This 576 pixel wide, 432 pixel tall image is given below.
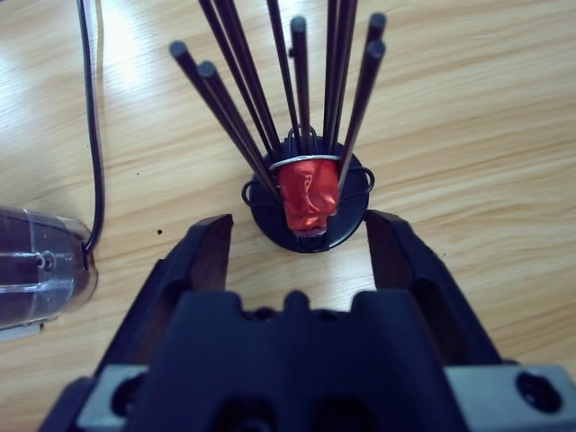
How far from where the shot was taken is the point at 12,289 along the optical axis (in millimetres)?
179

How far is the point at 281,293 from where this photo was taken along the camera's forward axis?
24.3cm

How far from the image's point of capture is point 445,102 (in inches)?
9.95

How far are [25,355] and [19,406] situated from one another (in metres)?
0.051

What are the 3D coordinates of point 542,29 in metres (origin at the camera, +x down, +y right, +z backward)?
(-0.201, 0.249, -0.254)

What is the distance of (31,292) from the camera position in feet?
0.638

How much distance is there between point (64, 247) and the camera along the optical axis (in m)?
0.230

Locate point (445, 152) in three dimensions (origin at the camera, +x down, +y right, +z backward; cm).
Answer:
(-7.1, 13.9, -24.7)

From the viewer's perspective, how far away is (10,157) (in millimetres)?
278

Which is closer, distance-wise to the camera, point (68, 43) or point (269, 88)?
point (269, 88)

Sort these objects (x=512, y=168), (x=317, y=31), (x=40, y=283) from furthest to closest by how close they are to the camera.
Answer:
(x=317, y=31), (x=512, y=168), (x=40, y=283)

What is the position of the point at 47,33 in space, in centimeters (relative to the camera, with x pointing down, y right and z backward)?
(-22.7, -28.9, -29.4)

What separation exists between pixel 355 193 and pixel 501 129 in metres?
0.151

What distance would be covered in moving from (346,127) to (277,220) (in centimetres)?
11.1

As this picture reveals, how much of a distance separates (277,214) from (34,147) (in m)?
0.274

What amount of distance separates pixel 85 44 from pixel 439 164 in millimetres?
388

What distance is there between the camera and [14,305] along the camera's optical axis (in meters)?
0.184

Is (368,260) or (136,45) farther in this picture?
(136,45)

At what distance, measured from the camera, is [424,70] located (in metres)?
0.257

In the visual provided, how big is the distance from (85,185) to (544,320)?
44.6 cm

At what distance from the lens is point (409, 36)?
262 mm

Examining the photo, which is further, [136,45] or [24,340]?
[136,45]

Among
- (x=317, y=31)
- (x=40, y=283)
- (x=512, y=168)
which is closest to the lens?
(x=40, y=283)
